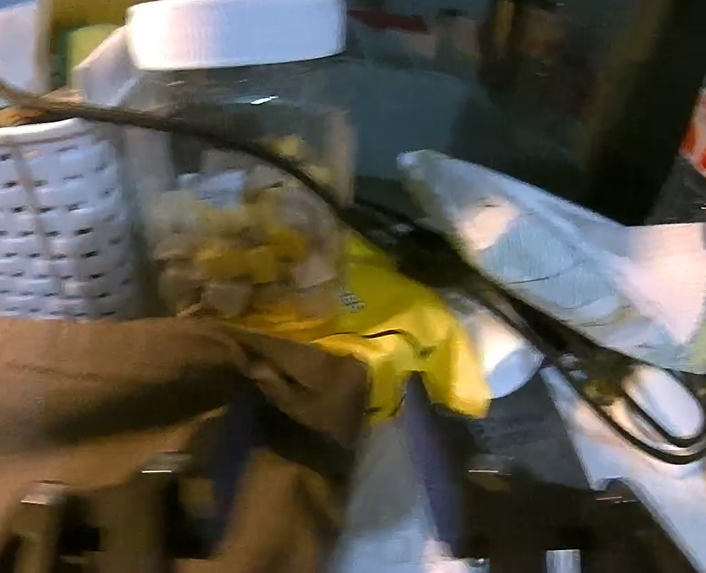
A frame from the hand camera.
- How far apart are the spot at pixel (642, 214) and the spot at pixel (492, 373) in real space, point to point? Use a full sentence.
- The distance separating the spot at pixel (642, 214) and the spot at pixel (492, 373) is roughly 216 millimeters.
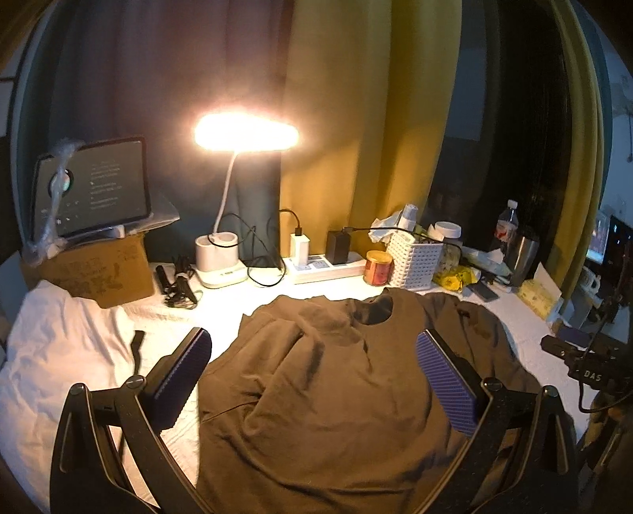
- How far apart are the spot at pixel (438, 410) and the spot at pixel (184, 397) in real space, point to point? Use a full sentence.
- The distance separating the spot at pixel (438, 410) and the spot at pixel (184, 397) is roughly 302 millimeters.
